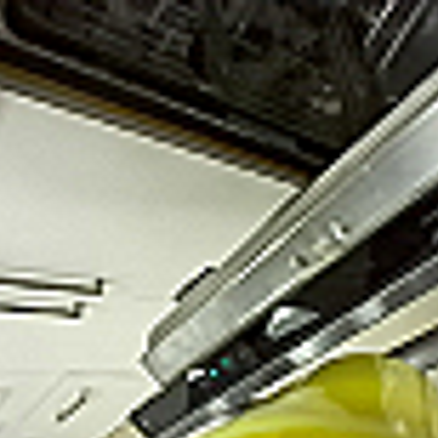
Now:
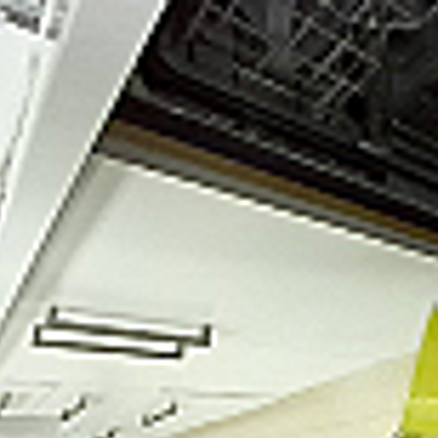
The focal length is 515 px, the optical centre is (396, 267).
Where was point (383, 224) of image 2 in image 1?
[227, 150]
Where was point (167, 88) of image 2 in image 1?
[29, 36]
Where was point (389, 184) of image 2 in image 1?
[231, 120]
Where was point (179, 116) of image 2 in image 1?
[43, 58]
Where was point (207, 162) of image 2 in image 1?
[68, 94]
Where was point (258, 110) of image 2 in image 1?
[110, 58]
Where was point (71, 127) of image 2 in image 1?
out of view
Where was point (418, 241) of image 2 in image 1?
[261, 165]
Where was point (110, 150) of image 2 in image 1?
out of view
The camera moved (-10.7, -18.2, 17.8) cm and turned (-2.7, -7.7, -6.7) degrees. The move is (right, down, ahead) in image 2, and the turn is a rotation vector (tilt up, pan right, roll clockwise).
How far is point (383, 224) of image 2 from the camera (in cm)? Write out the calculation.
In image 1: (227, 150)
Lens distortion: small
Without the rotation = (227, 150) rotated by (2.7, 7.7, 6.7) degrees = (315, 114)
Parallax in y = 114 - 224 = -110 px
Pixels from centre = 114 - 267 = -153 px
Depth = (focal length * move down - pixels from centre * move ahead) / parallax = (515 * (-18.2) - (-153) * 17.8) / (-110) = (-9373 - (-2723.4)) / (-110) = -6649.6 / (-110) = 60.5 cm
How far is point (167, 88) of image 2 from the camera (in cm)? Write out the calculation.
In image 1: (29, 36)
Lens distortion: small
Without the rotation = (29, 36) rotated by (2.7, 7.7, 6.7) degrees = (146, -10)
Parallax in y = -10 - 88 = -98 px
Pixels from centre = -10 - 267 = -277 px
Depth = (focal length * move down - pixels from centre * move ahead) / parallax = (515 * (-18.2) - (-277) * 17.8) / (-98) = (-9373 - (-4930.6)) / (-98) = -4442.4 / (-98) = 45.3 cm
